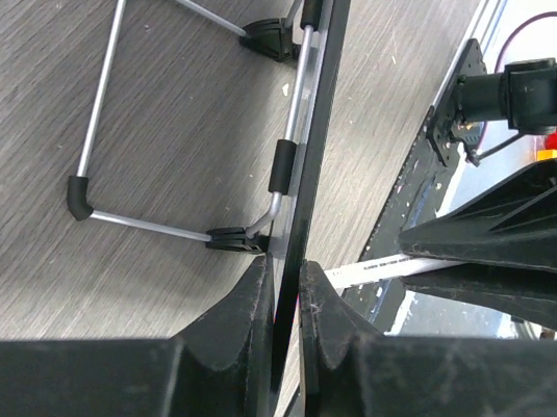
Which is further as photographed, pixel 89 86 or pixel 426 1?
pixel 426 1

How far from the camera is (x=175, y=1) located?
0.30m

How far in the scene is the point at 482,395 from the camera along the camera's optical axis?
0.03m

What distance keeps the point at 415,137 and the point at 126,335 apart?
1.344ft

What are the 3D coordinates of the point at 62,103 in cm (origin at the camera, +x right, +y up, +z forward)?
(-12.1, 5.9, 25.7)

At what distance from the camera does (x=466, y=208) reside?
0.662ft

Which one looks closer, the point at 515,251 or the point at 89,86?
the point at 515,251

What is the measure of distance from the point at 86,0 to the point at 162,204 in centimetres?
13.0

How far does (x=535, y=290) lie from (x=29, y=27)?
27.5 cm

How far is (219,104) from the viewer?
1.097 feet

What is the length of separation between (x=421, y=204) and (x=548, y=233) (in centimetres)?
41.7

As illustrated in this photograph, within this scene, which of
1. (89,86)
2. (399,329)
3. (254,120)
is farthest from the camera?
(399,329)

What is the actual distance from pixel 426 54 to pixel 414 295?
304mm

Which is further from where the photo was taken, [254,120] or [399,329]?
[399,329]

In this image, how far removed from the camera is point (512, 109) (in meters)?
0.55

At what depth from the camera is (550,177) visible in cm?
19.4

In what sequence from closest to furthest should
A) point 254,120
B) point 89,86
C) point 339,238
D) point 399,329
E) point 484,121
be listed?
point 89,86 → point 254,120 → point 339,238 → point 399,329 → point 484,121

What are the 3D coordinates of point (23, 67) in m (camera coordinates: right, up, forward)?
(-0.135, 0.075, 0.242)

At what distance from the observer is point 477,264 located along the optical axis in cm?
19.1

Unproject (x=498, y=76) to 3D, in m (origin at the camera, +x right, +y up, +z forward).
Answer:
(0.282, 0.169, 0.567)

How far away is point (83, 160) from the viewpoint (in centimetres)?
26.5

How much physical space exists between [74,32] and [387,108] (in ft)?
1.12

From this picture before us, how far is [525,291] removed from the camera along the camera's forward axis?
171 mm
